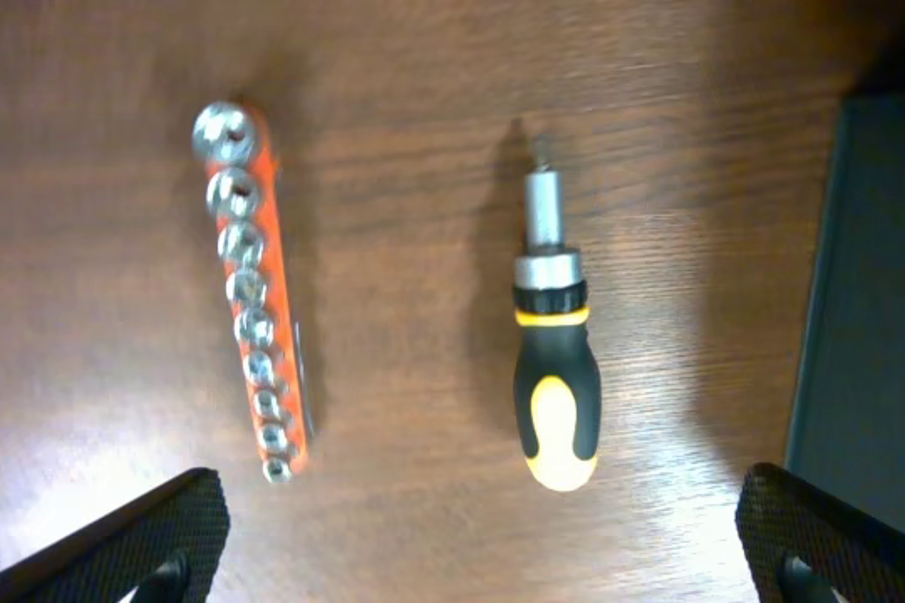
For the yellow-and-black screwdriver handle, the width is 2.8 centimetres.
